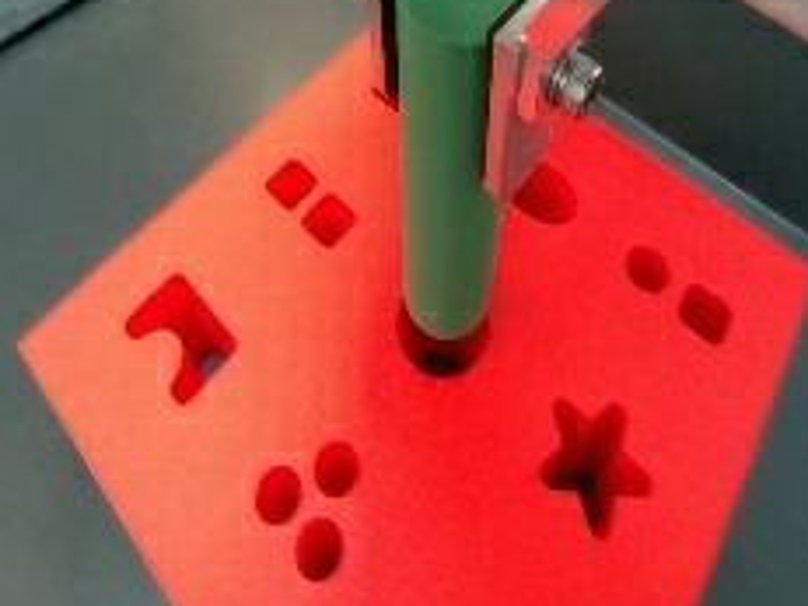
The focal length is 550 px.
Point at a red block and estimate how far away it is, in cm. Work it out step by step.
Pixel: (236, 383)
Endpoints: (84, 283), (730, 511)
Size in the image = sqrt((730 - 84)^2 + (511 - 283)^2) = 685 px
Physical size: about 24.9 cm
Depth = focal length * physical size / size in the image = 550 * 24.9 / 685 = 20.0 cm
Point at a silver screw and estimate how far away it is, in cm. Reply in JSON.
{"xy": [575, 82], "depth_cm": 10.7}
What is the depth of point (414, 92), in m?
0.128
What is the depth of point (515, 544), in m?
0.173
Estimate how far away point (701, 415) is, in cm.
19.4
